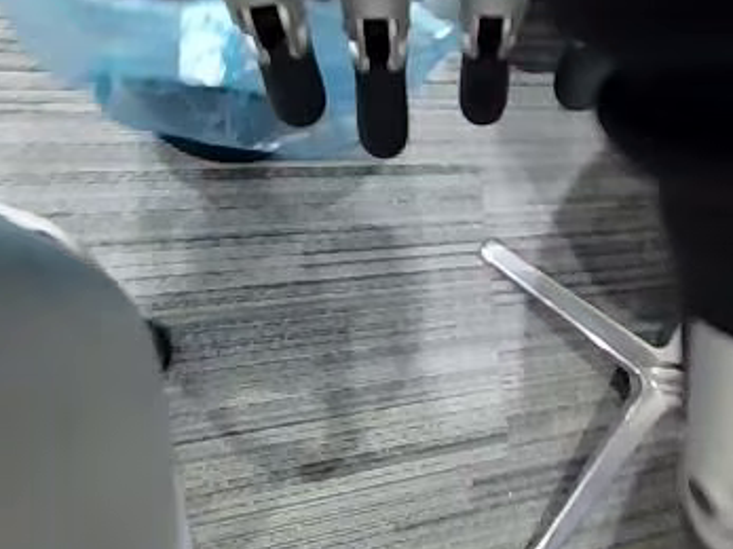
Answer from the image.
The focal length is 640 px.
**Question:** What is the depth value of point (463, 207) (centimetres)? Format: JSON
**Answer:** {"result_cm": 63.7}

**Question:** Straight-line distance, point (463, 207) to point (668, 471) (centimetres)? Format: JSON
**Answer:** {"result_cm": 37.0}

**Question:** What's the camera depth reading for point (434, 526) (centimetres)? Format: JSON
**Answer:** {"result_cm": 60.8}

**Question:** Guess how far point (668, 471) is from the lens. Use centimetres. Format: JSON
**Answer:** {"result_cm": 67.2}

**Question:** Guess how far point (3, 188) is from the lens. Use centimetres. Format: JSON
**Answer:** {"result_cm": 52.8}

